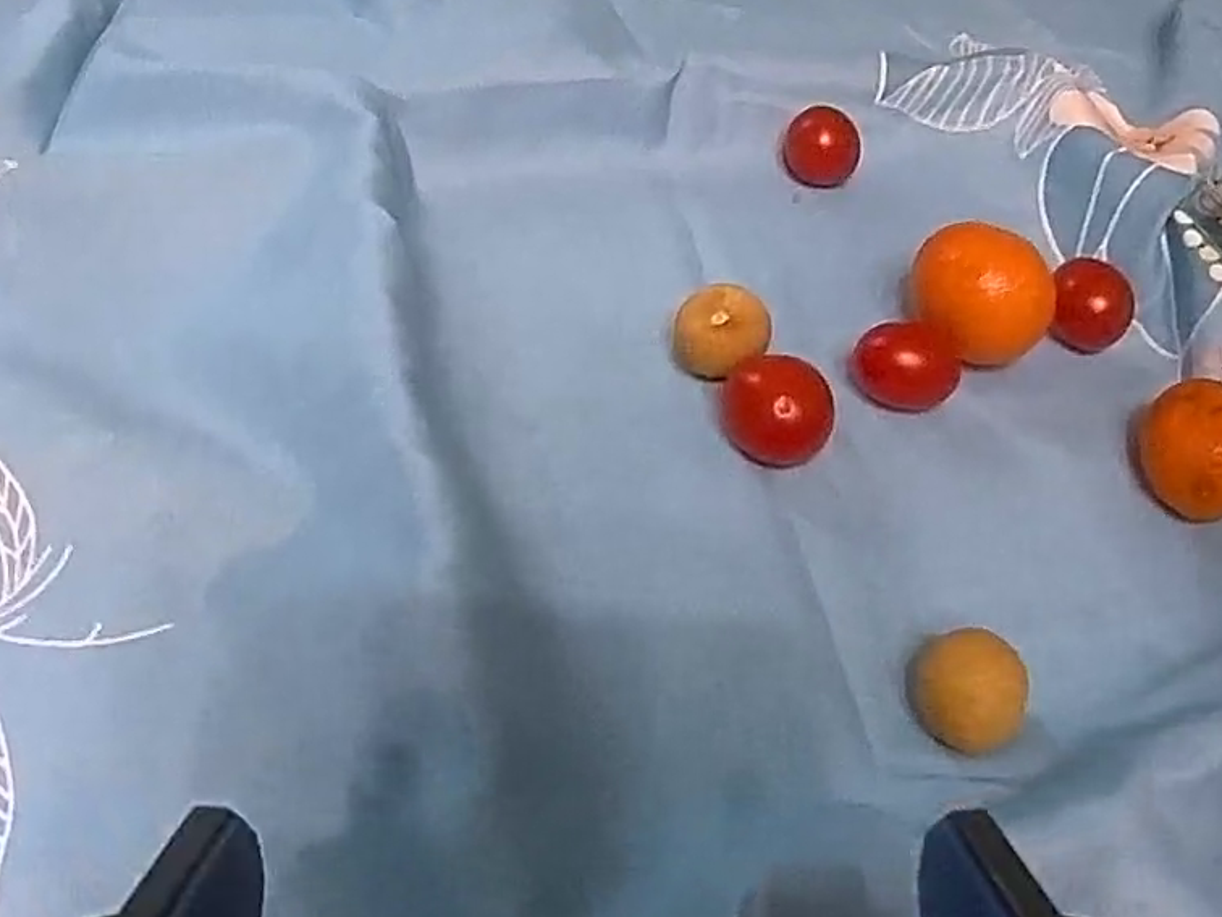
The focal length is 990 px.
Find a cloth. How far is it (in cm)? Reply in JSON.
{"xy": [146, 390], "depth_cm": 24.3}
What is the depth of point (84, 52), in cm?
34.0
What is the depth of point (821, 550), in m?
0.241
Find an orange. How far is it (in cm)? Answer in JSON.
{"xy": [981, 280], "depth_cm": 26.2}
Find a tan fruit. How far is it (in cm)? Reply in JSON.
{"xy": [721, 324], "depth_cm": 25.7}
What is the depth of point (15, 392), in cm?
23.5
